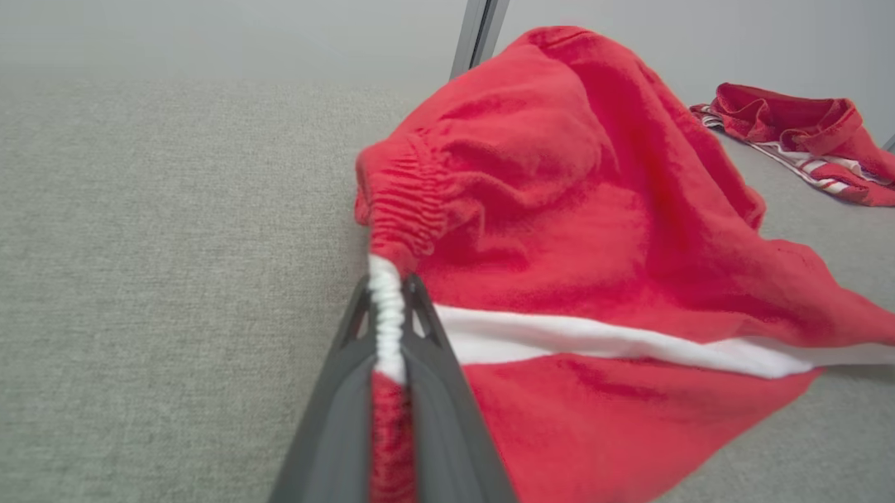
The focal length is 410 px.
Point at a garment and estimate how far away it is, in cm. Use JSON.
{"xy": [645, 325], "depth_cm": 16.9}
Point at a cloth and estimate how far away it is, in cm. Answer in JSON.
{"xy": [807, 131], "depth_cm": 37.0}
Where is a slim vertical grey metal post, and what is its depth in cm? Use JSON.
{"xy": [484, 8], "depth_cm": 63.0}
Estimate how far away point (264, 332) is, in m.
0.153
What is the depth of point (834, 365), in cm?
18.5
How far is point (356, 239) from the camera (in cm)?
19.5
